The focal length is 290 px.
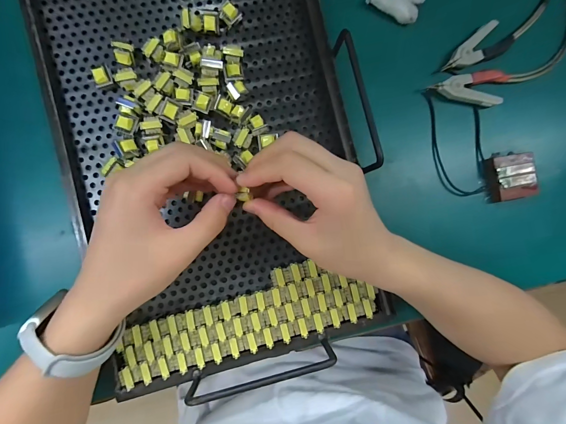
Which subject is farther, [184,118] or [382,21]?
[382,21]

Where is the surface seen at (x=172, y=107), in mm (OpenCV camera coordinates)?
(-102, -96, 271)

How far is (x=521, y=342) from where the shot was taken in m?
0.26

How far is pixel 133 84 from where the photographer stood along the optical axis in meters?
0.28

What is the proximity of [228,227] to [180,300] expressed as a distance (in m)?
0.09

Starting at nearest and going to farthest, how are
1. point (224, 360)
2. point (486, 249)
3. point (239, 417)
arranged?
point (224, 360) < point (239, 417) < point (486, 249)

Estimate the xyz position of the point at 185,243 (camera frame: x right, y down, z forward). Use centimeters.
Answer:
(-6.5, 2.1, 19.6)

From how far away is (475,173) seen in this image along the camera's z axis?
32.9 cm

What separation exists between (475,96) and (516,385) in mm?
280

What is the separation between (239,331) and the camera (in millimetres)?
277

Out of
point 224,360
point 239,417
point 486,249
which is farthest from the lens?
point 486,249

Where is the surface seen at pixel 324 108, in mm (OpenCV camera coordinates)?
(43, -108, 307)

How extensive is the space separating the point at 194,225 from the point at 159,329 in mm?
136

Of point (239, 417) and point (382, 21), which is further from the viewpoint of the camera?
point (239, 417)

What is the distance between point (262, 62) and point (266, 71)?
0.42 inches

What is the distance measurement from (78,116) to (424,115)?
357mm

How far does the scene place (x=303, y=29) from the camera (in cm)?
30.7

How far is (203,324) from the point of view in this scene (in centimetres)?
27.5

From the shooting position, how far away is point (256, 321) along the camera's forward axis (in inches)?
10.99

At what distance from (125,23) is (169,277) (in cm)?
26.0

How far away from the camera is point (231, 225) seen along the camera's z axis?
0.977 ft

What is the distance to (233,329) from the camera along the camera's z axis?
0.28 meters

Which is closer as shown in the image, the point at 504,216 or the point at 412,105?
the point at 412,105
